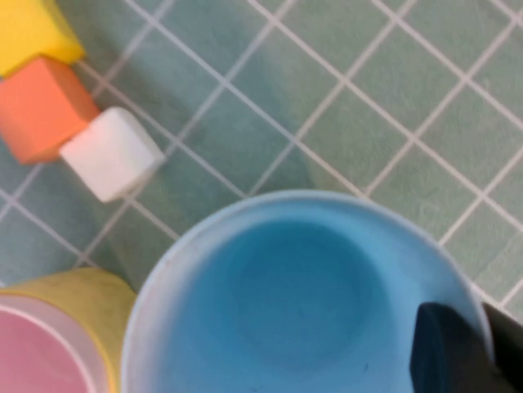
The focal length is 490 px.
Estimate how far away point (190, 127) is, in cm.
26.1
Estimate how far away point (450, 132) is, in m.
0.261
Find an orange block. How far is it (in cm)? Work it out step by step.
Position in the image: (46, 104)
Edges: (15, 73), (63, 142)
Span in the image = sqrt((63 - 15)^2 + (142 - 73)^2) = 84 px
Actual span ≈ 3.6 cm
Depth = focal length * actual span / span in the image = 490 * 3.6 / 84 = 21.0 cm
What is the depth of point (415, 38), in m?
0.256
